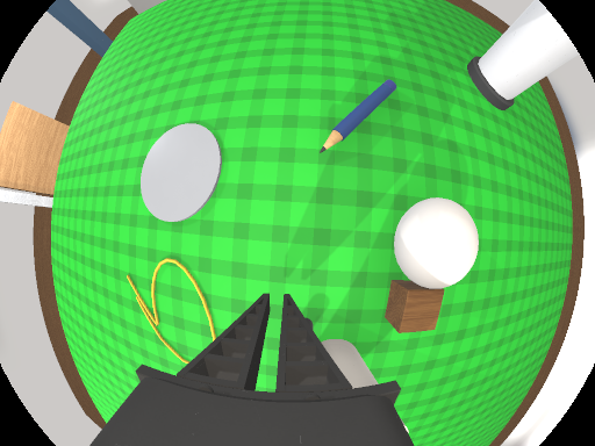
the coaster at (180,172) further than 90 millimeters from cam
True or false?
True.

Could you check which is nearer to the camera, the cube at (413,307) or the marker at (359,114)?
The cube.

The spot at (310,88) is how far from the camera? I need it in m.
0.170 meters.

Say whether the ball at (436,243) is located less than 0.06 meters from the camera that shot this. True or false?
False.

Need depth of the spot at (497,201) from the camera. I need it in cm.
15.4 centimeters.

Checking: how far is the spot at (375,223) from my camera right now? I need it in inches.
6.4 inches.

